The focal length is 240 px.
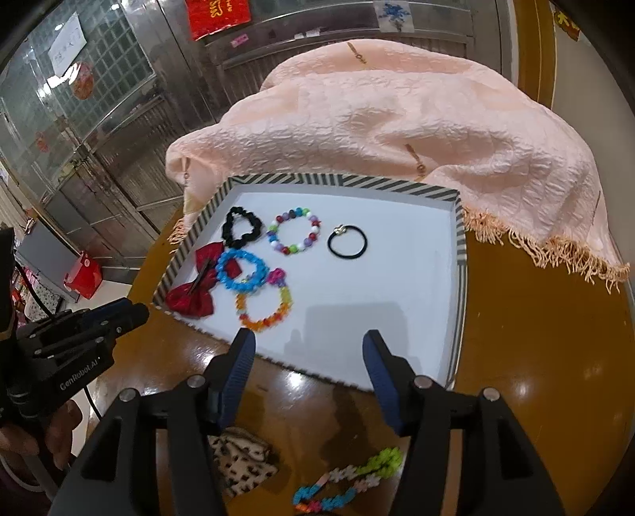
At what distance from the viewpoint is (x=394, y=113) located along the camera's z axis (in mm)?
267

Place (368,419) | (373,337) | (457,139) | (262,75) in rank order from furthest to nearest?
1. (262,75)
2. (457,139)
3. (368,419)
4. (373,337)

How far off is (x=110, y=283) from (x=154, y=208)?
1363 millimetres

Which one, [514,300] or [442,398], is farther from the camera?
[514,300]

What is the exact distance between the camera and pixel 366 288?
0.776ft

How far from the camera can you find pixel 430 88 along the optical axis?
0.808ft

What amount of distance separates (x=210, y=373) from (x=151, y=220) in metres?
1.337

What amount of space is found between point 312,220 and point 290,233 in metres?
0.031

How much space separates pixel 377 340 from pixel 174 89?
2.629 ft

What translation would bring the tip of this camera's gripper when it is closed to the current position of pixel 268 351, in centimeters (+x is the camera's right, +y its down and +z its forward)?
(-3.9, 4.2, 9.8)

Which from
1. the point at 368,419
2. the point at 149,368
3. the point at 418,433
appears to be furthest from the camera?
the point at 149,368

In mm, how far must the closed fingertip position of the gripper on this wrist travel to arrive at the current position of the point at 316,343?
97

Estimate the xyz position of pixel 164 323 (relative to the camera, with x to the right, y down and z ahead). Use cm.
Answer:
(-19.1, 7.0, 28.1)

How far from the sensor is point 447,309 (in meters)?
0.203

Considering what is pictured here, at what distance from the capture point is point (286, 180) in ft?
1.052

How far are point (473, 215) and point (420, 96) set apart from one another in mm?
192

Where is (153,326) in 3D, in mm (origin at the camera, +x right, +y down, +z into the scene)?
(-213, 77, 282)

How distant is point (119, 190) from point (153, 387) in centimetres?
116.5

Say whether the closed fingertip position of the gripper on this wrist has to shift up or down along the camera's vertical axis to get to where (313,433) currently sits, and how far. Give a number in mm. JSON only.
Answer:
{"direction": "down", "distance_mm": 104}

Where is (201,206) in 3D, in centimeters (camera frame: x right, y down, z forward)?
(-16.5, -10.1, 34.5)

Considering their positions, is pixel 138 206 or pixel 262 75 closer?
pixel 262 75

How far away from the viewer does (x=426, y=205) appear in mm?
267

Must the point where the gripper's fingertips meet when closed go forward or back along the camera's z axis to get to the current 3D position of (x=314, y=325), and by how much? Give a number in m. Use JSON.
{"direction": "forward", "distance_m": 0.101}

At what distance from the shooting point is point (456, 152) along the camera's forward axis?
232 mm

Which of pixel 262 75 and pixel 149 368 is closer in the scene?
pixel 149 368

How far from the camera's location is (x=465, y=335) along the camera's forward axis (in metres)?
0.188

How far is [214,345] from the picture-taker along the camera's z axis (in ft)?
0.808
